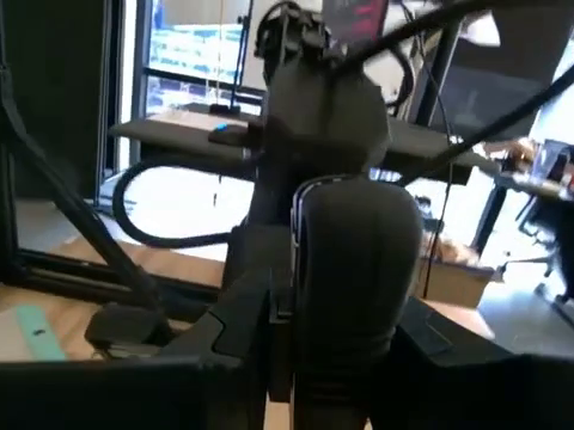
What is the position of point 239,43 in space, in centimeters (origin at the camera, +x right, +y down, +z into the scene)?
(-34.2, -123.6, 276.5)

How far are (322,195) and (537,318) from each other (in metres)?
2.758

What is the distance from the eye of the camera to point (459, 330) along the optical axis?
0.068 m

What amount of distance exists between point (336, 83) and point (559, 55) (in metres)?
3.199

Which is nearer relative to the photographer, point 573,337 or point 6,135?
point 6,135

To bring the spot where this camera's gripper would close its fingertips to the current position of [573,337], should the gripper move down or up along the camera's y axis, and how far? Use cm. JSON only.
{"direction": "down", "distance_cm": 66.1}

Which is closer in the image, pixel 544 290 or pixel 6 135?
pixel 6 135

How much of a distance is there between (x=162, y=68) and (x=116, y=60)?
1.371ft

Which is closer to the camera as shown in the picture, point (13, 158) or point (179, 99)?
point (13, 158)

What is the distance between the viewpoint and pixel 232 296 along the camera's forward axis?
81mm

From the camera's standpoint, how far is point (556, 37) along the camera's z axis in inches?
102.28

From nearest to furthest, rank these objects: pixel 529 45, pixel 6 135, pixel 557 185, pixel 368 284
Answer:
pixel 368 284, pixel 6 135, pixel 557 185, pixel 529 45

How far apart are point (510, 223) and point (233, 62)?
2.272 m

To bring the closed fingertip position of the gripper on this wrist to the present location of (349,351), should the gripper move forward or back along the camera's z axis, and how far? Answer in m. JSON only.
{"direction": "back", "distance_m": 0.040}

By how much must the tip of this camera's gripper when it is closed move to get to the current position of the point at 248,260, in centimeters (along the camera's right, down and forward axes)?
(-2.8, 0.7, 10.1)

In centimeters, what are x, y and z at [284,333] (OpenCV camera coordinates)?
(-0.1, 2.4, 7.8)

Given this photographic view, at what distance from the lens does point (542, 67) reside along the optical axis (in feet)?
8.725

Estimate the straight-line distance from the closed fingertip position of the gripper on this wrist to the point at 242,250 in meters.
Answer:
0.116

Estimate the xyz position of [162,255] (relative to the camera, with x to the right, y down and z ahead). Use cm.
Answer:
(-22.4, 7.2, 68.4)

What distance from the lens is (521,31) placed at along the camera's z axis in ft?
8.464

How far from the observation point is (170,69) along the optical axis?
2.971 metres

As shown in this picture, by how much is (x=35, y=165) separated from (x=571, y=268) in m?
2.791

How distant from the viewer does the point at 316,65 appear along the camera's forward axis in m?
0.200

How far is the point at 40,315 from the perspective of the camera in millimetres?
489

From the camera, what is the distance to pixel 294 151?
0.583ft

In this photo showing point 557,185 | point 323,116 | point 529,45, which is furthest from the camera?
point 529,45

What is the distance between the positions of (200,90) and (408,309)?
3.154 meters
